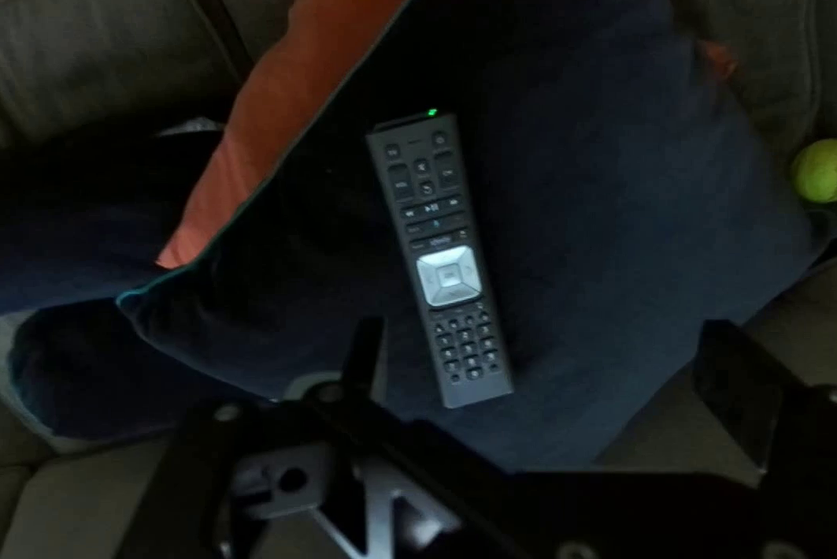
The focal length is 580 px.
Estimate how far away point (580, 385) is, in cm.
42.5
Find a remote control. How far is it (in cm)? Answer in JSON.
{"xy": [413, 143], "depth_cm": 31.3}
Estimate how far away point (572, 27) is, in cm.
32.6
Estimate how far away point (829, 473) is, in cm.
8.7
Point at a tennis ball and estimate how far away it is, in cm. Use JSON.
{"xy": [826, 167], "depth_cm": 57.0}
